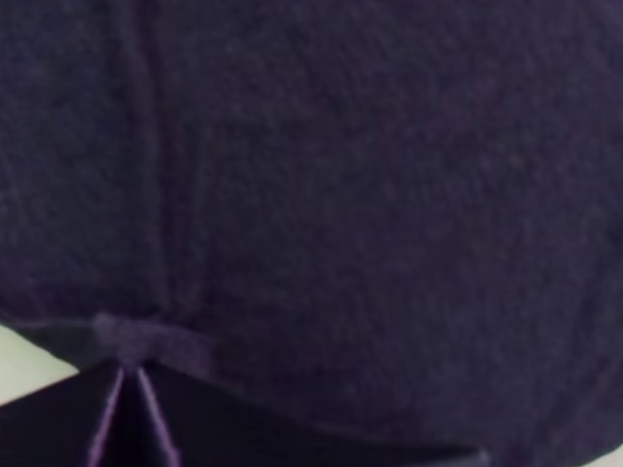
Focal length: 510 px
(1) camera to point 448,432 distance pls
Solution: Approx. 0.217 m
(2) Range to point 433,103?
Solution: Approx. 0.187 m
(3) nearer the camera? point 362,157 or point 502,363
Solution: Point 362,157
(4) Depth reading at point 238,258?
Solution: Approx. 0.183 m
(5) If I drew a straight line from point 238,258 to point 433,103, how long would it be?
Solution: Approx. 0.094 m
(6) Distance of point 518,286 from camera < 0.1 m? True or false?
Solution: False
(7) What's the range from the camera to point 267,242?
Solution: Approx. 0.184 m
